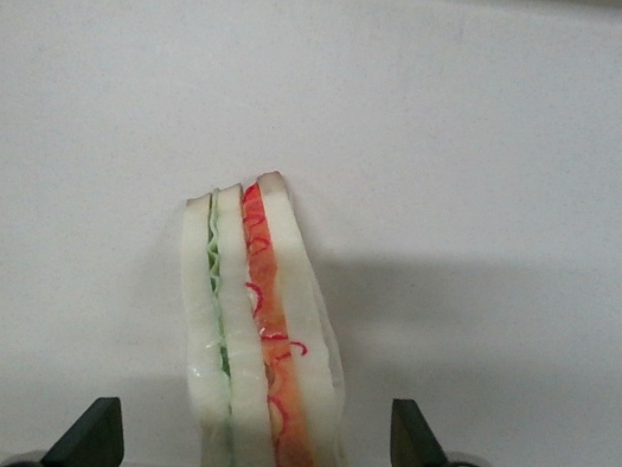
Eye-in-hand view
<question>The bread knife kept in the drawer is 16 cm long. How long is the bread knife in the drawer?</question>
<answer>The bread knife is 16 cm long.</answer>
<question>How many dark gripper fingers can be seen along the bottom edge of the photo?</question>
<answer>There are two dark gripper fingers.</answer>
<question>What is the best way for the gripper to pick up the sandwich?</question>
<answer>Grip it gently from both sides so the soft bread and filling don't get squashed.</answer>
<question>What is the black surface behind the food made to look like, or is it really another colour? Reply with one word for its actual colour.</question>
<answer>White</answer>
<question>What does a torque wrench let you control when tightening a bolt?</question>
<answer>How tightly it is turned</answer>
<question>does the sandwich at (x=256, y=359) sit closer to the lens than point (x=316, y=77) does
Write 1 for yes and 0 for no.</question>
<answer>1</answer>
